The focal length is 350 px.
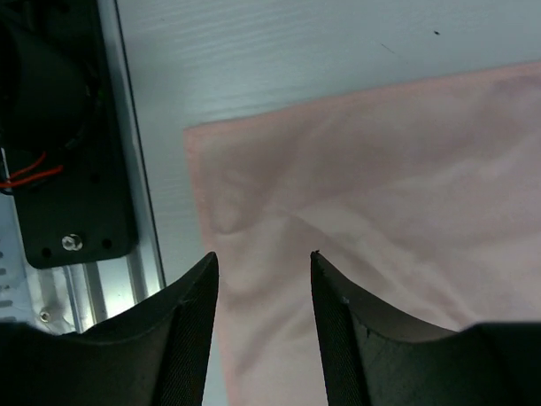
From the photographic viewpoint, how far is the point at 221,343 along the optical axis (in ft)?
0.727

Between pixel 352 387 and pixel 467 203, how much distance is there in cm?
16.8

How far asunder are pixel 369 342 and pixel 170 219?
0.570 ft

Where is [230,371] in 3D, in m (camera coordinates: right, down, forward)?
(-0.026, 0.109, 0.223)

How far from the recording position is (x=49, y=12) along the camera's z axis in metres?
0.201

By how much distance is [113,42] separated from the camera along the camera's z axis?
8.21 inches

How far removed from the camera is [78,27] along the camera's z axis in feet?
0.656

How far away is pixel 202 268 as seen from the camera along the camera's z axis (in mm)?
122

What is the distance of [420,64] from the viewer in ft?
0.654

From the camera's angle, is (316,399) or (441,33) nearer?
(441,33)

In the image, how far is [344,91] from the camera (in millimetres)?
203

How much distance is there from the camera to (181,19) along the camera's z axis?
20.5cm

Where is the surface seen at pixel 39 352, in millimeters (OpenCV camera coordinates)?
(-25, 16, 36)

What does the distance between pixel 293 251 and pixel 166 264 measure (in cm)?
8.1

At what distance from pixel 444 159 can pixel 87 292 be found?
23.9 centimetres

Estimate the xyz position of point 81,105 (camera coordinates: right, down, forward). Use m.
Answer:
(-0.105, -0.054, 0.190)

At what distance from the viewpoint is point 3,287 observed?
22.7 cm

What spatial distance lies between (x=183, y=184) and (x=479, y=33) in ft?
0.632

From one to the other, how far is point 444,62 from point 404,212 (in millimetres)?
89
